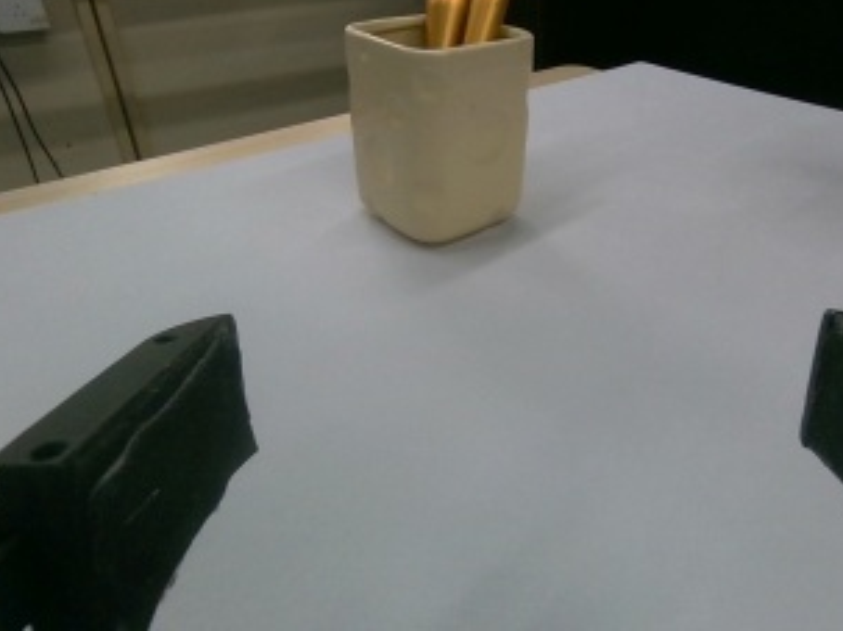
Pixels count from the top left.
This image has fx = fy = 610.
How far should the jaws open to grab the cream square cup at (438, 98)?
96 mm

